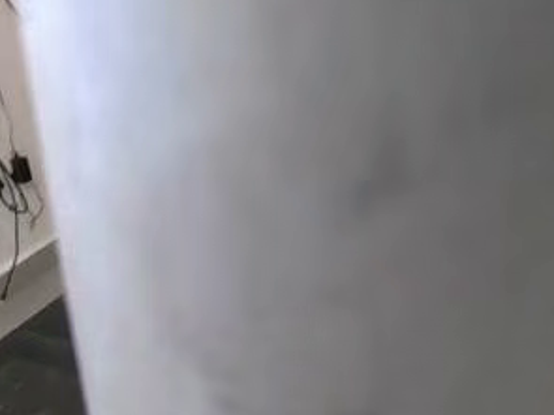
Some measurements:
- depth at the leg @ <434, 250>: 47mm
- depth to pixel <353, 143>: 46mm
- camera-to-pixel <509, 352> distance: 48mm
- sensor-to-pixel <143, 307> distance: 54mm
